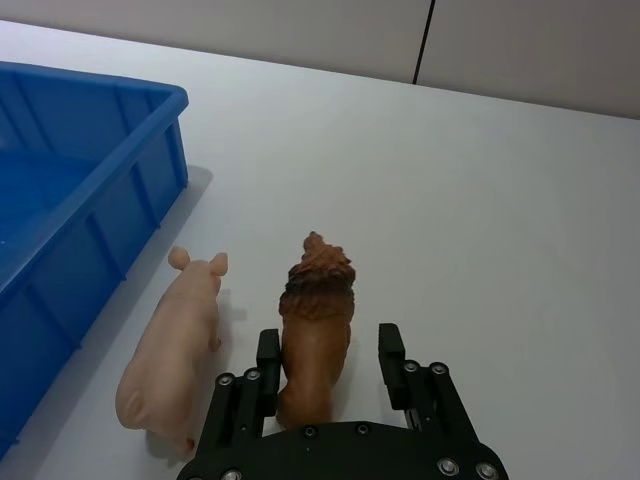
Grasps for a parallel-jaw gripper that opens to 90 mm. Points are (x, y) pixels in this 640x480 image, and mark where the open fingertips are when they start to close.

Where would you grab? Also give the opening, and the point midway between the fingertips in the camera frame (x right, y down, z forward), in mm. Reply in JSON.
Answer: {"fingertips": [[135, 342], [244, 347]], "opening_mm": 52, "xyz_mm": [-63, 51, 191]}

